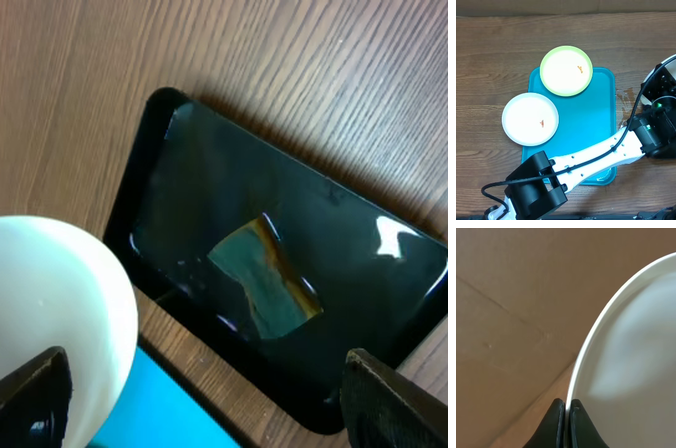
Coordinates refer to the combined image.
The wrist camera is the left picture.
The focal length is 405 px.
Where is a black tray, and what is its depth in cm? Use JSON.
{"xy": [371, 287], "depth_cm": 30.6}
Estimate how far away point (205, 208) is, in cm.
37.2
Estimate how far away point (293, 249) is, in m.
0.334
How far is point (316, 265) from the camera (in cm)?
32.6
